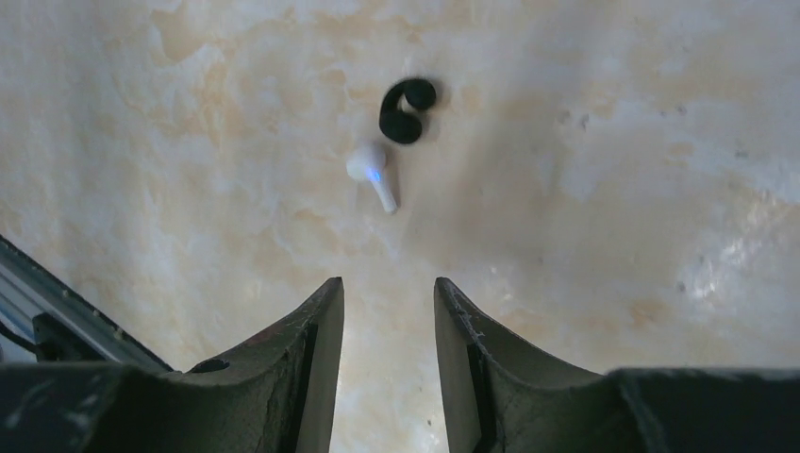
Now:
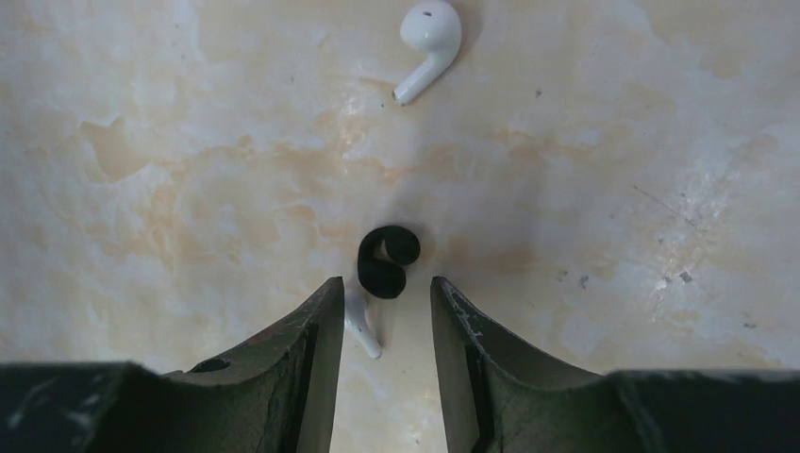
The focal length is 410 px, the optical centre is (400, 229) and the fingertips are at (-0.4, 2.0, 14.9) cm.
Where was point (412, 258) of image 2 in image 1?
[429, 104]
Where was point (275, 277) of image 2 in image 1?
[307, 144]
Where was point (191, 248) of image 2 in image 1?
[235, 122]
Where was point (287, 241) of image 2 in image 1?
[319, 107]
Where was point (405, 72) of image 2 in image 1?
out of view
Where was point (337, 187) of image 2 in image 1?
[366, 48]
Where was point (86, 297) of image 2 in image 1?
[143, 180]
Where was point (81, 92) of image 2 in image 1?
out of view
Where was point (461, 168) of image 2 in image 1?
[477, 18]
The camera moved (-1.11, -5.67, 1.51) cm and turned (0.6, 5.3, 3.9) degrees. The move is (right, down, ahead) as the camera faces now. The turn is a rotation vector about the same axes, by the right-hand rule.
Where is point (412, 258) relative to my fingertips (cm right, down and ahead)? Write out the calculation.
Same point in image 1: (429, 104)
Lens distortion: small
With the camera's turn undone = (429, 104) rotated by (-0.6, -5.3, -3.9) degrees = (383, 108)
Shift in y = 108 - 258 = -150 px
Pixels from centre = 108 - 229 = -121 px
Depth = (focal length × move down - pixels from centre × move ahead) / shift = (410 × (-5.67) - (-121) × 1.51) / (-150) = (-2324.7 - (-182.71)) / (-150) = -2141.99 / (-150) = 14.3 cm
Right of the camera = (x - centre x) × depth / focal length = (412 - 400) × 14.3 / 410 = 0.4 cm
Down from the camera = (y - centre y) × depth / focal length = (258 - 229) × 14.3 / 410 = 1.0 cm
From the fingertips = (right, down, depth) - fingertips = (0.4, 1.0, 14.3) - (-0.4, 2.0, 14.9) = (0.8, -1.0, -0.6) cm
Between the fingers? maybe
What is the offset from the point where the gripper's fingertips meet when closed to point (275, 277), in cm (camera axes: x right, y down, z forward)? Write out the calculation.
Same point in image 1: (307, 144)
Lens distortion: small
With the camera's turn undone = (307, 144) rotated by (-0.6, -5.3, -3.9) degrees = (261, 154)
Shift in y = 154 - 277 = -123 px
Pixels from centre = 154 - 229 = -75 px
Depth = (focal length × move down - pixels from centre × move ahead) / shift = (410 × (-5.67) - (-75) × 1.51) / (-123) = (-2324.7 - (-113.25)) / (-123) = -2211.45 / (-123) = 18.0 cm
Right of the camera = (x - centre x) × depth / focal length = (275 - 400) × 18.0 / 410 = -5.5 cm
Down from the camera = (y - centre y) × depth / focal length = (277 - 229) × 18.0 / 410 = 2.1 cm
From the fingertips = (right, down, depth) - fingertips = (-5.5, 2.1, 18.0) - (-0.4, 2.0, 14.9) = (-5.1, 0.1, 3.1) cm
Between the fingers? no
